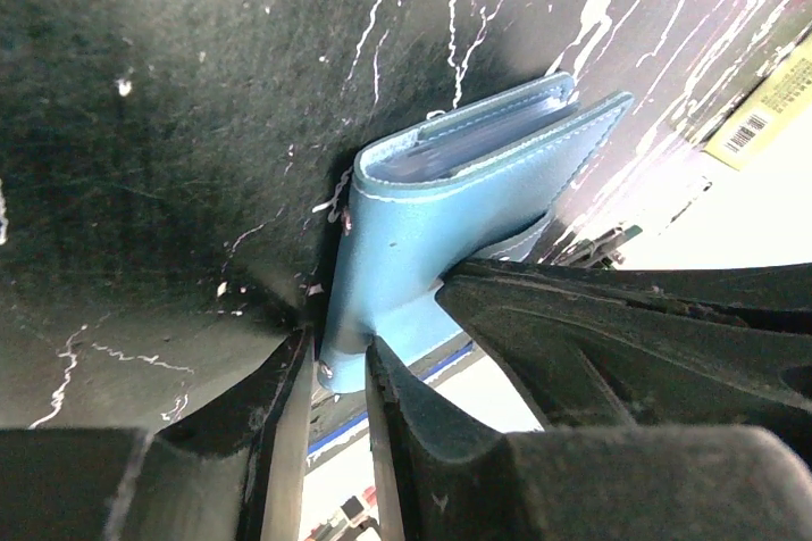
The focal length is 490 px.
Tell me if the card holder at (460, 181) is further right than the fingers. Yes.
